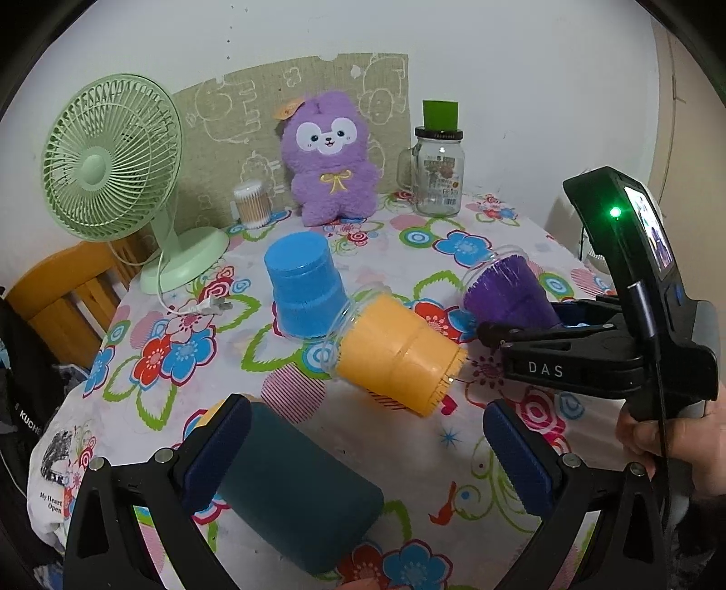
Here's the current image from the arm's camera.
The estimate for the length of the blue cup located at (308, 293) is 3.6 inches.
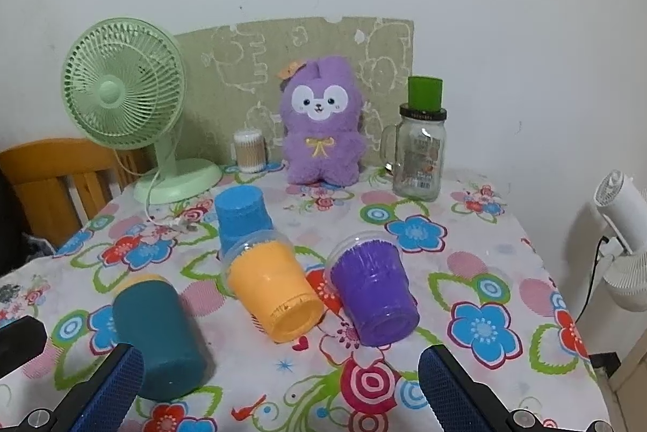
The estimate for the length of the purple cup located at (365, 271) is 4.0 inches.
